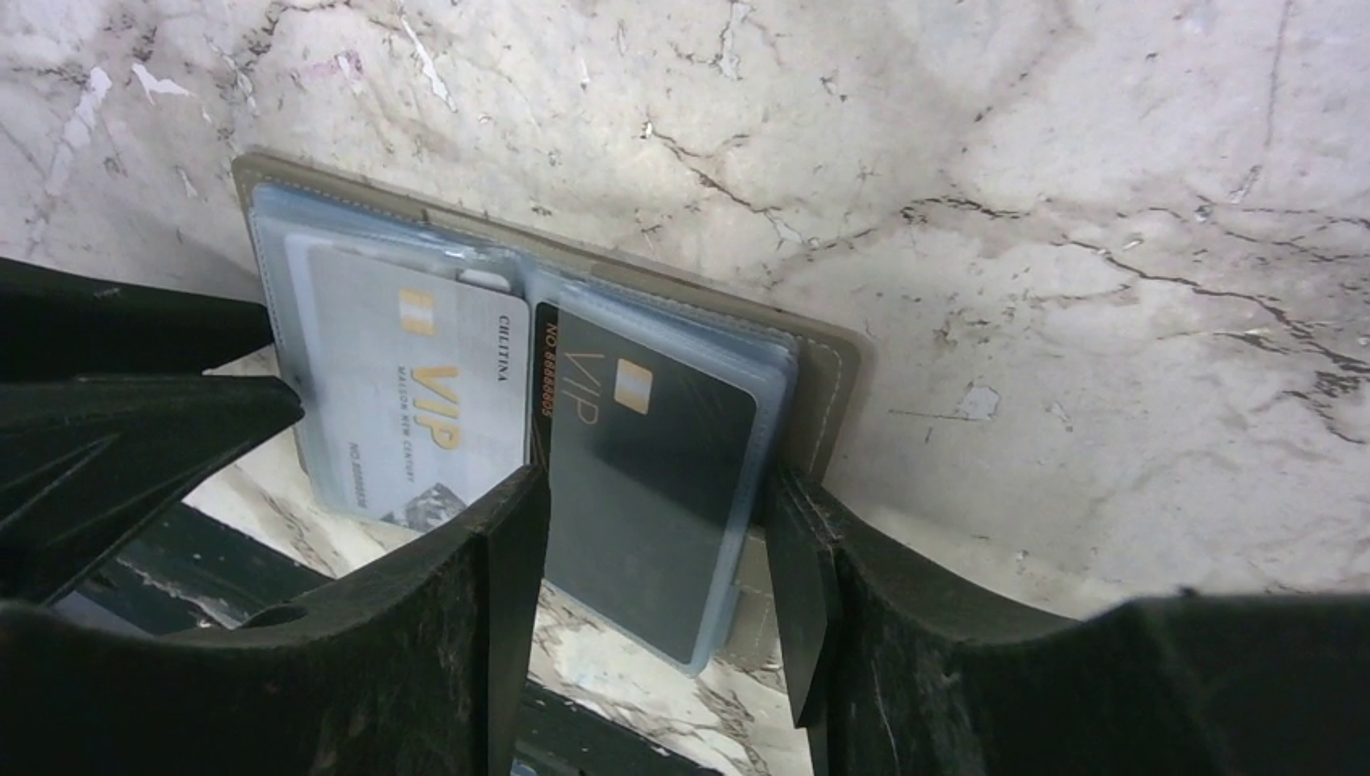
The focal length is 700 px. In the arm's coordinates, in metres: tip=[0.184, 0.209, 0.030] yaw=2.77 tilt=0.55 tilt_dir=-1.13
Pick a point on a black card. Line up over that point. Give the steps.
Black card: pixel (653, 419)
Spot straight below the gripper: (666, 468)
Gap right in the image ≈ -0.002 m
Gap up in the image ≈ 0.012 m
Image right, in the arm's axes = (cos(yaw), sin(yaw)) = (cos(2.77), sin(2.77)) = (-0.932, 0.363)
Image up, in the arm's axes = (-sin(yaw), cos(yaw)) = (-0.363, -0.932)
Move = gap right * image right + gap up * image up = -0.002 * (-0.932, 0.363) + 0.012 * (-0.363, -0.932) = (-0.002, -0.012) m
Goal = tip + move = (0.184, 0.209) + (-0.002, -0.012) = (0.182, 0.197) m
Length of the move = sqrt((-0.002)^2 + (-0.012)^2) = 0.012 m
Lined up before the move (within 0.02 m)? 0.012 < 0.02, so yes
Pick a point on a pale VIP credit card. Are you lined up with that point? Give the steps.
Pale VIP credit card: pixel (416, 338)
Spot straight below the gripper: (666, 468)
Gap right in the image ≈ -0.065 m
Gap up in the image ≈ 0.020 m
Image right, in the arm's axes = (cos(yaw), sin(yaw)) = (cos(2.77), sin(2.77)) = (-0.932, 0.363)
Image up, in the arm's axes = (-sin(yaw), cos(yaw)) = (-0.363, -0.932)
Move = gap right * image right + gap up * image up = -0.065 * (-0.932, 0.363) + 0.020 * (-0.363, -0.932) = (0.053, -0.042) m
Goal = tip + move = (0.184, 0.209) + (0.053, -0.042) = (0.237, 0.167) m
Length of the move = sqrt(0.053^2 + (-0.042)^2) = 0.068 m
Lined up (within 0.02 m)? 0.068 >= 0.02, so no
